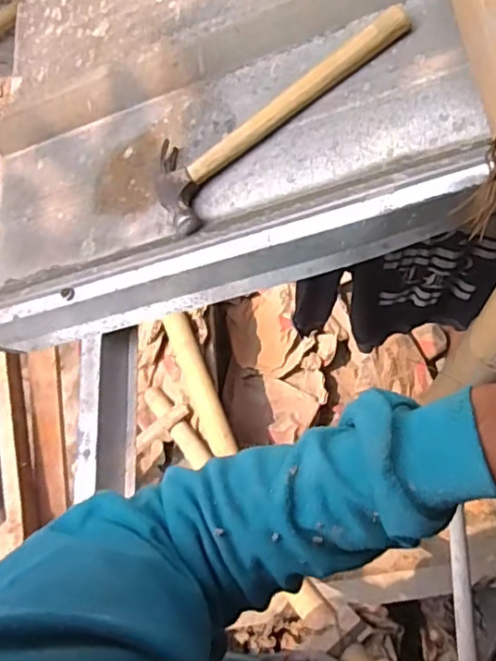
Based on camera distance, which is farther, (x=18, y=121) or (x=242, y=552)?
(x=18, y=121)

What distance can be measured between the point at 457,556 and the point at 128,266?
64.1 cm

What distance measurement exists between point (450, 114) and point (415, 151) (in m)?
0.044

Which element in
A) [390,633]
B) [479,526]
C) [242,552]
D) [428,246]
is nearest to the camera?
[242,552]

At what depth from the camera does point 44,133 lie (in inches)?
29.65

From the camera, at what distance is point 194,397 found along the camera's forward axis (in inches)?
88.01

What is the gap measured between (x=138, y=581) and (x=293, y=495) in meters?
0.085

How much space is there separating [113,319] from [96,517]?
0.295 meters

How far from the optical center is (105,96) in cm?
69.8

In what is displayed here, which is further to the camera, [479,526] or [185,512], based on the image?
[479,526]

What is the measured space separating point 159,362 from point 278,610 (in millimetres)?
1027

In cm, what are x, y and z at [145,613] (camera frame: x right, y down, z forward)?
(-4.6, 13.3, 30.6)

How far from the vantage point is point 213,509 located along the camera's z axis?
342 mm

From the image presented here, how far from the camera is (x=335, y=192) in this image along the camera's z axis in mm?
525

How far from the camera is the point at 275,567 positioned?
1.076ft

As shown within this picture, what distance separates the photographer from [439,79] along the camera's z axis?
20.00 inches

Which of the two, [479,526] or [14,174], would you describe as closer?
[14,174]

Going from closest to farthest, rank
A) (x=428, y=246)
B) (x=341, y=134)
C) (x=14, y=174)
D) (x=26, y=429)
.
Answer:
1. (x=341, y=134)
2. (x=14, y=174)
3. (x=428, y=246)
4. (x=26, y=429)

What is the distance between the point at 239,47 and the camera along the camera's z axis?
621 mm

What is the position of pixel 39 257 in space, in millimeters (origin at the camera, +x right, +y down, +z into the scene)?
(-223, -82, 689)

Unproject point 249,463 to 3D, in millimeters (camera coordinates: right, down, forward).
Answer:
(2, 75, 353)

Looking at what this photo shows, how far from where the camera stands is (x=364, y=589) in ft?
7.449

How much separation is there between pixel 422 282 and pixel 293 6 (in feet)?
1.900
